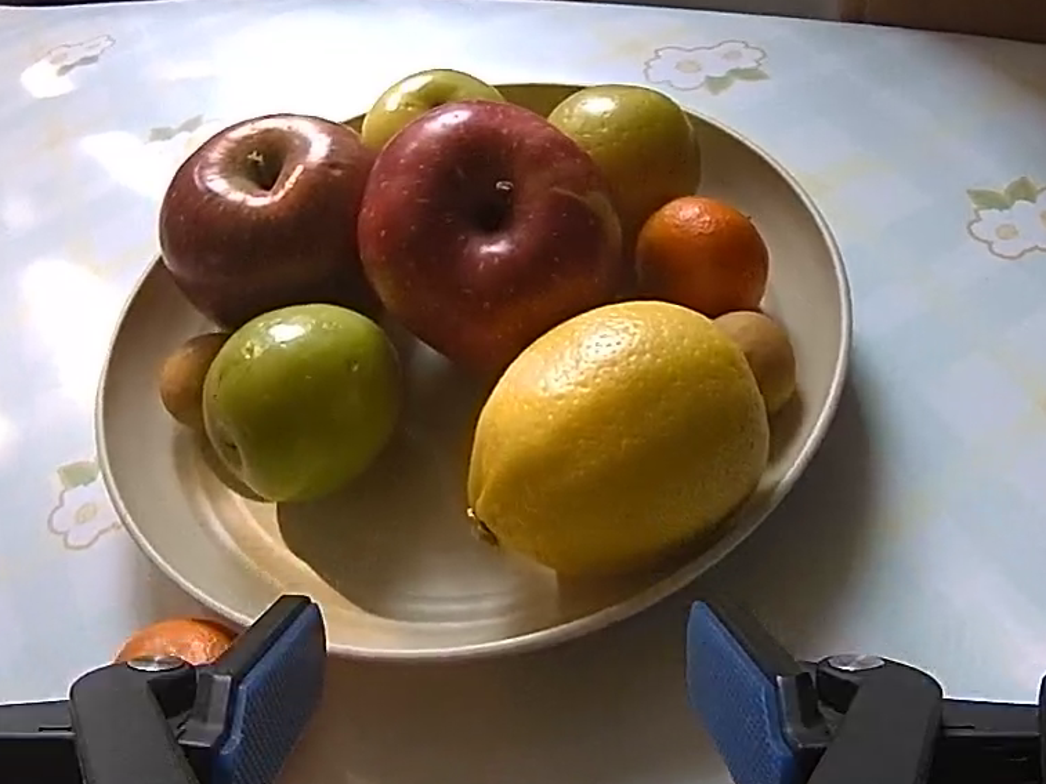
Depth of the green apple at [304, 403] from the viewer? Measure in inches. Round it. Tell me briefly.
The distance from the camera to the green apple at [304, 403] is 9 in.
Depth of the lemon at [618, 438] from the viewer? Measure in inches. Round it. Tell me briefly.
The distance from the camera to the lemon at [618, 438] is 8 in.
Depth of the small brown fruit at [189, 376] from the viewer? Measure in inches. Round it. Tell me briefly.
The distance from the camera to the small brown fruit at [189, 376] is 10 in.
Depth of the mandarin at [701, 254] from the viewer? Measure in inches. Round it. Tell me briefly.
The distance from the camera to the mandarin at [701, 254] is 10 in.
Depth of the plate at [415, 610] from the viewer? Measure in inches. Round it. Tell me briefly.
The distance from the camera to the plate at [415, 610] is 9 in.
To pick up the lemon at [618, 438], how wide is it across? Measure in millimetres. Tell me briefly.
The lemon at [618, 438] is approximately 63 mm in width.
